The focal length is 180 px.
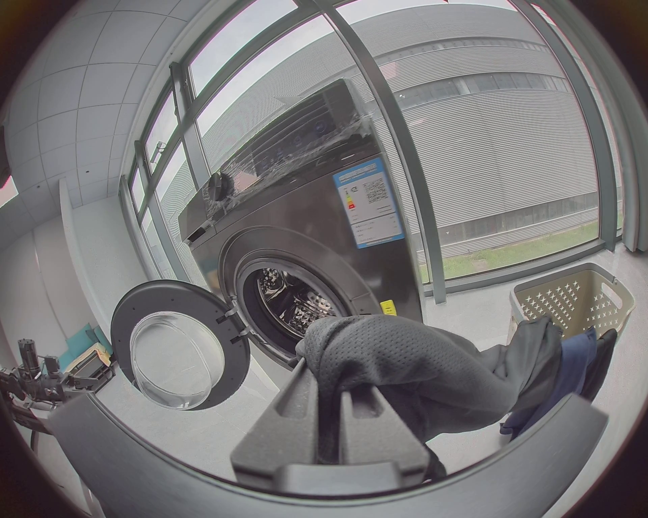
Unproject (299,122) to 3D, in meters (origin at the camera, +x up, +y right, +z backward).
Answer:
(0.190, -0.034, -0.204)

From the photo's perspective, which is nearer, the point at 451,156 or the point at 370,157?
the point at 370,157

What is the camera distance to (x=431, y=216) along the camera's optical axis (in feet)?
2.399

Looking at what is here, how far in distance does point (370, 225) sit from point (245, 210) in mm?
229

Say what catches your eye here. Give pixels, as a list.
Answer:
- grey garment (406,371)

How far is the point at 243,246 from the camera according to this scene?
1.196ft

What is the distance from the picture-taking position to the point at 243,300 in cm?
44.9

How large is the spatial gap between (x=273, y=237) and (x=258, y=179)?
10.6 cm

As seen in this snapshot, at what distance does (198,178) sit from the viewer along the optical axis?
4.020 ft

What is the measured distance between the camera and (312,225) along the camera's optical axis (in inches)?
10.47

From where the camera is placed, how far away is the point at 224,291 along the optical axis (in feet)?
1.569

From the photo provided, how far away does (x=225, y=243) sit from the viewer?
14.71 inches

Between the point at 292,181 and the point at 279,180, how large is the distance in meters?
0.024

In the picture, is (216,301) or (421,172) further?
(421,172)

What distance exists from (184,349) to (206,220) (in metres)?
0.347

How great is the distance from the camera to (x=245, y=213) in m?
0.310

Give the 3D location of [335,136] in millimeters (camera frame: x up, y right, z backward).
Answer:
(153, 14, -191)

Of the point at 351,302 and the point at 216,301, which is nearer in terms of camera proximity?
the point at 351,302
